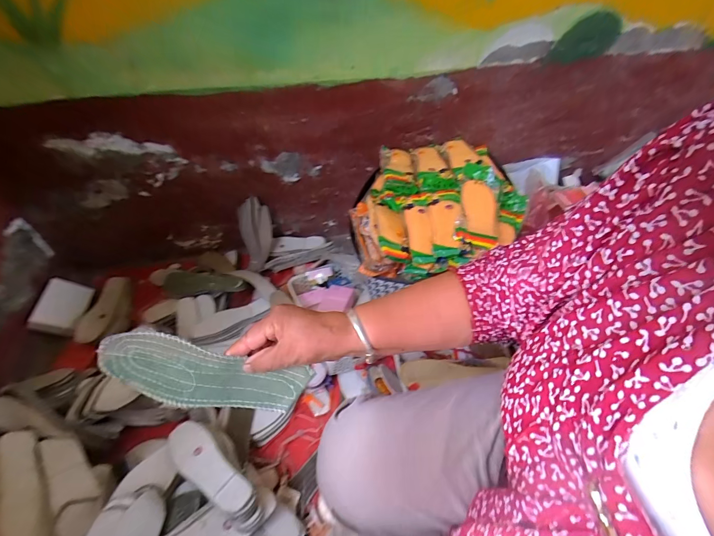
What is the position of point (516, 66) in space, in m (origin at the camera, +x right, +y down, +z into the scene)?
(0.437, -0.553, 0.916)

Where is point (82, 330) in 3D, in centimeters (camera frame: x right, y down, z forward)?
(-73.4, 16.8, 89.1)

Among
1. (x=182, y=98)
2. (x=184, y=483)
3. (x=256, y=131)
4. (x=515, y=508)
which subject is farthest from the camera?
(x=256, y=131)

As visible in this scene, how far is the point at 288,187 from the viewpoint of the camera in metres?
1.06

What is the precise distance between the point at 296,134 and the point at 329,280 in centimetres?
42.5

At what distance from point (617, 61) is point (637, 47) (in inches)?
2.18

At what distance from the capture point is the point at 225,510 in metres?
0.56

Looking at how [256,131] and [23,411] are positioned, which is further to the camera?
[256,131]

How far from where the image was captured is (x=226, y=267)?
108.4 centimetres

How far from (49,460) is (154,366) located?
0.52m

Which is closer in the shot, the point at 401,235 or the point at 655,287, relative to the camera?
the point at 655,287

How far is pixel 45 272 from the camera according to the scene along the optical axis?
3.239ft

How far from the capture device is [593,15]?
0.86 meters

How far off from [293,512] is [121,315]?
29.54 inches

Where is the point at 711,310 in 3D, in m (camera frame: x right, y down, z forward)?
(0.163, 0.020, 0.153)

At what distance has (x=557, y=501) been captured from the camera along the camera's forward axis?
0.20m

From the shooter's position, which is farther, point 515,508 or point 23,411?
point 23,411

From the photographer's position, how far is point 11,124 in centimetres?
79.0

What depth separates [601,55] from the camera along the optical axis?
95.8 cm

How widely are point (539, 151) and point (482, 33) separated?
506 mm

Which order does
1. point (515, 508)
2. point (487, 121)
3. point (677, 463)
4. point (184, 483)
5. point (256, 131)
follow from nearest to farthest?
point (677, 463)
point (515, 508)
point (184, 483)
point (256, 131)
point (487, 121)

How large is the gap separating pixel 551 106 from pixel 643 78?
1.030 ft

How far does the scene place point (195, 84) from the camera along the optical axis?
0.89 m
